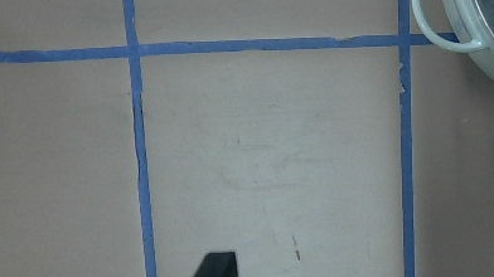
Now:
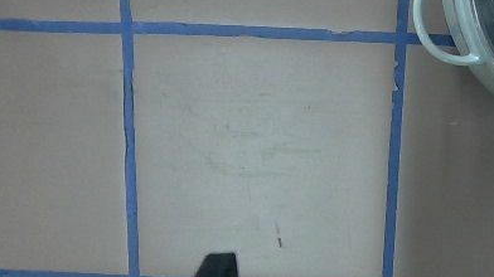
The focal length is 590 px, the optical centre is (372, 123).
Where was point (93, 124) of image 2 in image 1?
[106, 148]
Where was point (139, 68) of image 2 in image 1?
[147, 90]
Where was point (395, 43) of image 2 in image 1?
[398, 45]
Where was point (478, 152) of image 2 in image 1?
[491, 149]
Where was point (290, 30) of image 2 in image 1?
[294, 40]
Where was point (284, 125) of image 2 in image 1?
[294, 135]
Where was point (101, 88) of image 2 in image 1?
[111, 112]
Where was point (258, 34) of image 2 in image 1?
[263, 47]
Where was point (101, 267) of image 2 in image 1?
out of view
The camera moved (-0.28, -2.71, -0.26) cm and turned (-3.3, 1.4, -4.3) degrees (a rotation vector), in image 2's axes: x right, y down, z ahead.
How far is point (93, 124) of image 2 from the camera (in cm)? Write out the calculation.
Same point in image 1: (106, 148)
Lens distortion: small
With the camera's turn undone = (106, 148) rotated by (3.3, -1.4, 4.3) degrees = (89, 93)
Parallax in y = 93 − 124 = -31 px
Pixels from centre = 93 − 123 = -30 px
Depth = (focal length × move down − pixels from centre × move ahead) / parallax = (590 × (-2.71) − (-30) × (-0.26)) / (-31) = (-1598.9 − 7.8) / (-31) = -1606.7 / (-31) = 51.8 cm
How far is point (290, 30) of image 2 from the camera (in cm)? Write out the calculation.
Same point in image 1: (294, 40)
Lens distortion: small
With the camera's turn undone = (294, 40) rotated by (3.3, -1.4, 4.3) degrees = (286, -2)
Parallax in y = -2 − 30 = -32 px
Pixels from centre = -2 − 123 = -125 px
Depth = (focal length × move down − pixels from centre × move ahead) / parallax = (590 × (-2.71) − (-125) × (-0.26)) / (-32) = (-1598.9 − 32.5) / (-32) = -1631.4 / (-32) = 51.0 cm
